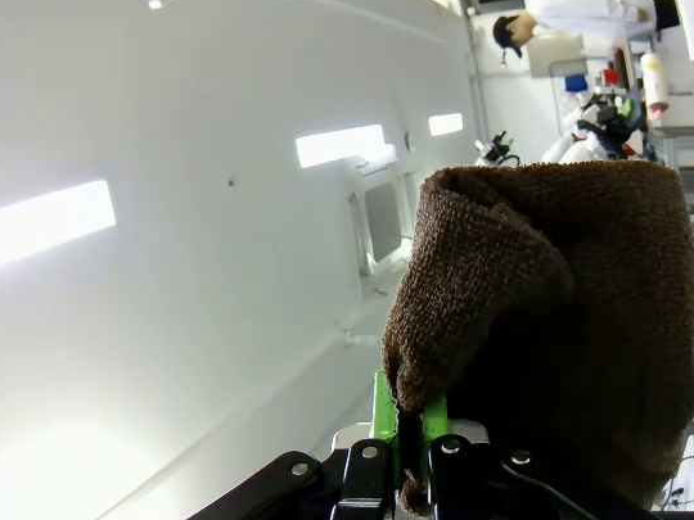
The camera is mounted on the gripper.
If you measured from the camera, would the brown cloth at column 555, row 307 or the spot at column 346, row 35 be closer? The brown cloth at column 555, row 307
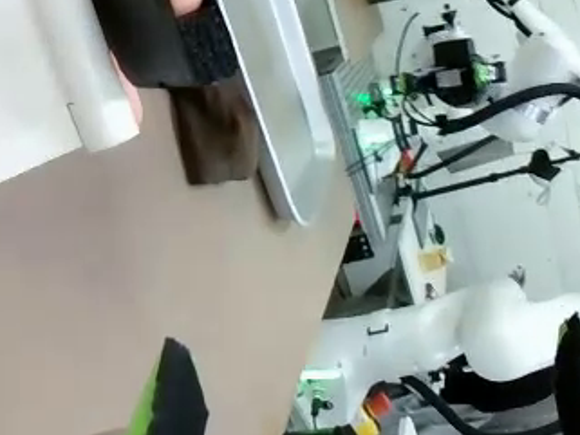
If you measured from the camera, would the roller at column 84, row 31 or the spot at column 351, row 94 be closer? The roller at column 84, row 31
